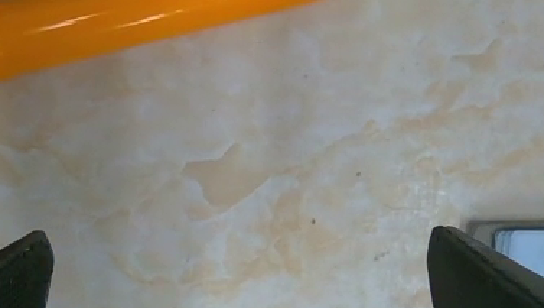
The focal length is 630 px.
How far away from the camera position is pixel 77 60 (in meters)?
0.281

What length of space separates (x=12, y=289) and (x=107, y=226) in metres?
0.193

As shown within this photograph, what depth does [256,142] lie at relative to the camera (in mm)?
317

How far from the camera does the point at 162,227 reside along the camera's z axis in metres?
0.311

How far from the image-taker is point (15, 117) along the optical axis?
0.299 m

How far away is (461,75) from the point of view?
1.091 ft

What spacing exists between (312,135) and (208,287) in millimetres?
94

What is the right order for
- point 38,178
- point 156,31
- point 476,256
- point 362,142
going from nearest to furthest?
point 476,256 → point 156,31 → point 38,178 → point 362,142

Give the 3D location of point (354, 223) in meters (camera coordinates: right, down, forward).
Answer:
(0.042, 0.036, 0.326)

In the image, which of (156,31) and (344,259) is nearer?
(156,31)

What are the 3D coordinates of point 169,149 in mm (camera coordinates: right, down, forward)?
(-52, -2, 310)

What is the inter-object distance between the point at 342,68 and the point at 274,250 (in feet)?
0.326

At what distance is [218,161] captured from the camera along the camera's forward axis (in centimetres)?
31.4

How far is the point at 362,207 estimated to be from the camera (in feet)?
1.072

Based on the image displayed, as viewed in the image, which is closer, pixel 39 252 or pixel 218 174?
pixel 39 252

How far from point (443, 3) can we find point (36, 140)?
0.219 metres

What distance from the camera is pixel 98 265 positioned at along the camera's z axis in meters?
0.307

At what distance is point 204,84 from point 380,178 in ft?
0.338

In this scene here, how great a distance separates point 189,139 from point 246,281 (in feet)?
0.255

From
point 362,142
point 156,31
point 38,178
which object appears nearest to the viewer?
point 156,31

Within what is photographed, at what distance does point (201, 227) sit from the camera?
0.314 metres

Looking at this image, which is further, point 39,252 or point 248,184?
point 248,184

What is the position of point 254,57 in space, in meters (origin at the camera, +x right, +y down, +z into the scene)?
(-0.009, -0.049, 0.316)
